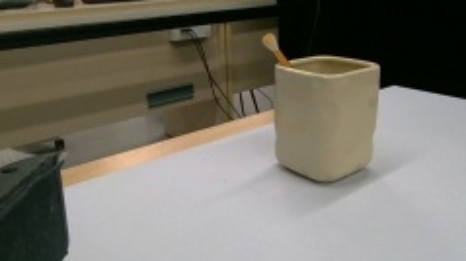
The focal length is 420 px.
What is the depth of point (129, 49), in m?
1.495
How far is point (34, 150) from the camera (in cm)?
199.1
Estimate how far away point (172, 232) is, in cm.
34.5
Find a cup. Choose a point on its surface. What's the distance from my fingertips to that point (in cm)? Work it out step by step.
Where the fingertips would meet: at (259, 170), depth ≈ 11.4 cm
Cup: at (326, 88), depth ≈ 36.8 cm
Forward = object depth - fingertip depth = 36.8 - 11.4 = 25.4 cm
Right of the fingertips ≈ 8.0 cm
Down from the fingertips ≈ -5.4 cm
Distance = sqrt(forward^2 + right^2 + down^2) = sqrt(25.4^2 + 8.0^2 + (-5.4)^2) = 27.2 cm
